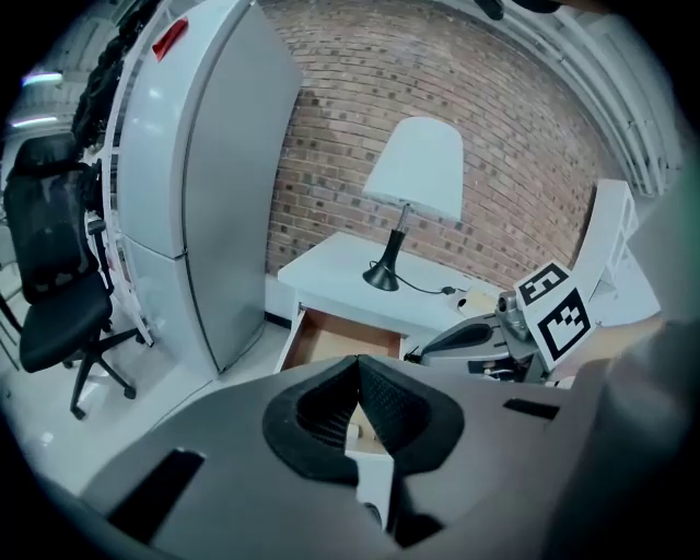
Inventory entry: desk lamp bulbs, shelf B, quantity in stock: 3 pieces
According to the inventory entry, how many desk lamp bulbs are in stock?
3 pieces
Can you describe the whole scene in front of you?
A white table with an open drawer stands against a brick wall, with a white-shaded lamp on a black base on top of it. To the left are a tall pale fridge-like cabinet and a black office chair, and to the right is another gripper-like device carrying black-and-white square markers. My own gripper, with its dark fingers, fills the bottom of the view.
What depth would a depth sensor at the camera report for the point near (327, 335), in centimeters? Leave out the unit.
51.1
The surface at (473, 165) and the surface at (261, 326): which of them is farther from the lens?
surface at (261, 326)
So which is further, the surface at (342, 269) or the surface at (426, 146)?
surface at (342, 269)
Answer this for the image: the surface at (327, 253) closer to the camera than the surface at (419, 298)? (Y/N)
N
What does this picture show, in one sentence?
It shows a wide-angle view past a gripper of a room with a lamp on a white table, an open drawer, a tall pale fridge-like cabinet and a black office chair.
